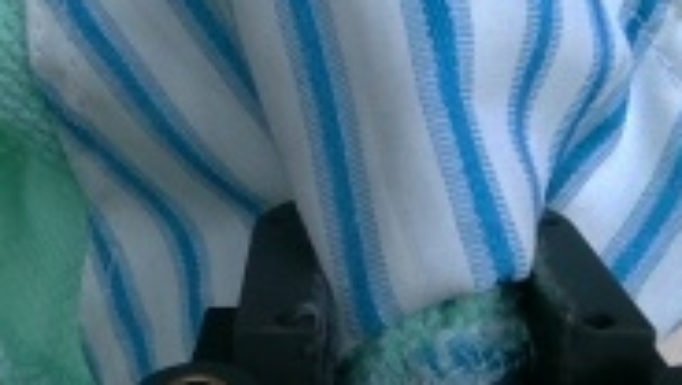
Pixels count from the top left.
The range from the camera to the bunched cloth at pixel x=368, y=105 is 8.6 centimetres.
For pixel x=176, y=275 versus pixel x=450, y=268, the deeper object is pixel x=176, y=275.
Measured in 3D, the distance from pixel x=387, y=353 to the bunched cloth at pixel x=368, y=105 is 2.7 centimetres.
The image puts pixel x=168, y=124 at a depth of 9.9 centimetres.
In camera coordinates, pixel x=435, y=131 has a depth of 8.4 centimetres.
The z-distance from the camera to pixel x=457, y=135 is 8.4 centimetres.
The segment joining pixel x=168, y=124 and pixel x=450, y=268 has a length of 3.9 centimetres.
